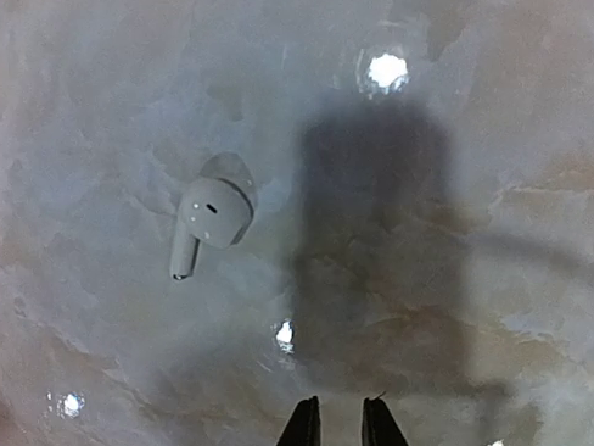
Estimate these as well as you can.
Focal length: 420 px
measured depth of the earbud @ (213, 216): 110 mm
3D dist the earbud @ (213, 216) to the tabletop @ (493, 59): 82 mm
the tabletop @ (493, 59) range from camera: 87 mm
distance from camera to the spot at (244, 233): 109 mm
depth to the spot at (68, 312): 130 mm
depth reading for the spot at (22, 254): 129 mm
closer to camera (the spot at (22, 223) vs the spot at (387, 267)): the spot at (387, 267)
